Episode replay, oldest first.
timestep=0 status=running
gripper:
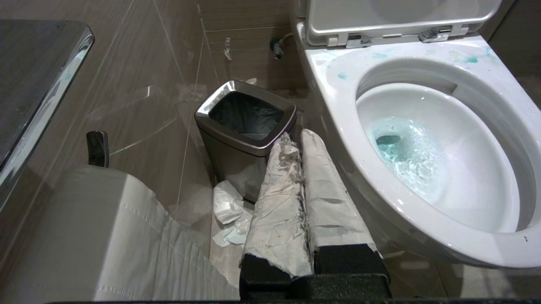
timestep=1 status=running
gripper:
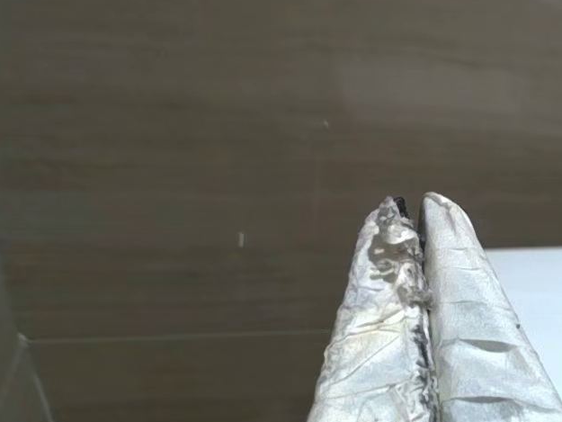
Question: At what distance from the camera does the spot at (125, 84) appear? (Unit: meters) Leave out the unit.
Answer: 0.407

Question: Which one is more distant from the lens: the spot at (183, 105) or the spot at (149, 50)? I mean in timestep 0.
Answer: spot at (183, 105)

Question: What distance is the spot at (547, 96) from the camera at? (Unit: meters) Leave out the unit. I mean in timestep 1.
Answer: 0.415

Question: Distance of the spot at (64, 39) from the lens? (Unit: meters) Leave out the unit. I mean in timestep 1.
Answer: 0.393

